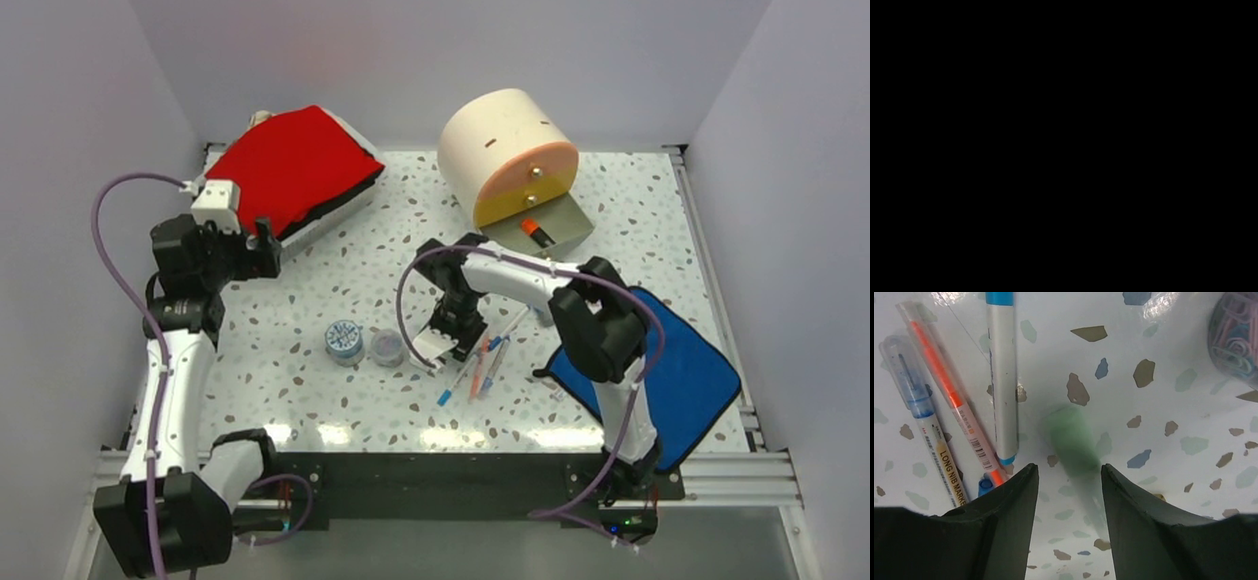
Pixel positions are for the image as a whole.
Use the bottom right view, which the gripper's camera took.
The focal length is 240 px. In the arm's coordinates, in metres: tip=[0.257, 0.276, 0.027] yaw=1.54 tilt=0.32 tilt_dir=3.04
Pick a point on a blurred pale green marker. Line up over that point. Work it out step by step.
Blurred pale green marker: pixel (1069, 437)
Going straight down, the gripper lands at: (1068, 454)
Offset right in the picture ≈ 0.001 m
Offset up in the picture ≈ 0.014 m
Picture right, in the arm's axes = (cos(yaw), sin(yaw)) = (cos(1.54), sin(1.54)) = (0.031, 1.000)
Picture up, in the arm's axes = (-sin(yaw), cos(yaw)) = (-1.000, 0.031)
Move = offset right × picture right + offset up × picture up = 0.001 × (0.031, 1.000) + 0.014 × (-1.000, 0.031) = (-0.014, 0.001) m
Goal = tip + move = (0.257, 0.276) + (-0.014, 0.001) = (0.243, 0.277) m
Length of the move = √((-0.014)² + 0.001²) = 0.014 m
Lined up already (within 0.02 m)? 0.014 < 0.02, so yes
